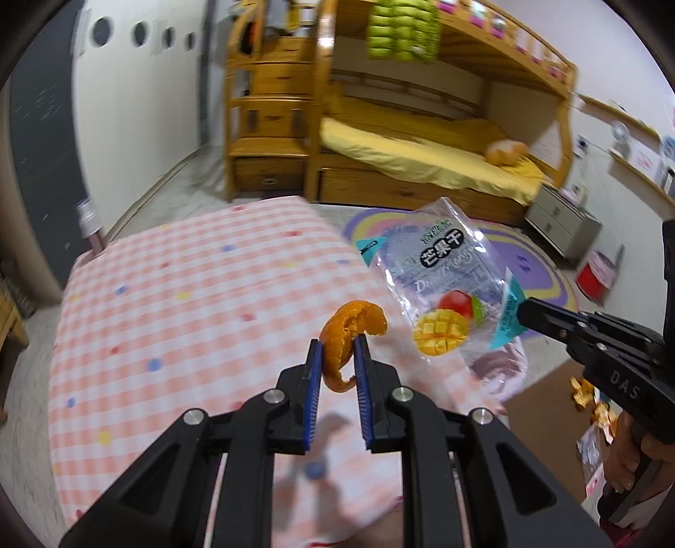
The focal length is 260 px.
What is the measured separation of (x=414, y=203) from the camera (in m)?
1.41

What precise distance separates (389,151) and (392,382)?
1.34 metres

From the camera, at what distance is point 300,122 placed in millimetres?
1333

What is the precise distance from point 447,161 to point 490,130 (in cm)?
144.2

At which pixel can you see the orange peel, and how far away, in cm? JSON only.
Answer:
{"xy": [352, 327], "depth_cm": 11.7}

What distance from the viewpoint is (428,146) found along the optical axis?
4.894 feet

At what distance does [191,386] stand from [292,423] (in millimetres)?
175

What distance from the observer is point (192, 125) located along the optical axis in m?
1.68

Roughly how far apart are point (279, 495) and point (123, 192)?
5.139ft

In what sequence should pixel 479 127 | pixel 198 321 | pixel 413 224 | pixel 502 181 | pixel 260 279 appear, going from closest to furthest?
1. pixel 413 224
2. pixel 198 321
3. pixel 260 279
4. pixel 502 181
5. pixel 479 127

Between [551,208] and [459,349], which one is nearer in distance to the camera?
[459,349]

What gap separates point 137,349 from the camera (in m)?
0.20

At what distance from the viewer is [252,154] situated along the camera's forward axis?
1.16 meters

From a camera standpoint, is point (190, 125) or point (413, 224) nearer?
point (413, 224)

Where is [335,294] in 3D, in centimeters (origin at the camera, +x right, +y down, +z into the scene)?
(-0.2, 1.0, 29.3)

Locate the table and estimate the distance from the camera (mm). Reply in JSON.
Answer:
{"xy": [177, 321], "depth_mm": 237}

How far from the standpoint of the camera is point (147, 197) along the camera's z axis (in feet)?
4.12

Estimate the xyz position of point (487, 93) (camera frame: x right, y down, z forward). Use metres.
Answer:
(1.712, -2.176, 1.973)

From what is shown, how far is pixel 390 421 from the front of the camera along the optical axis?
0.222 feet
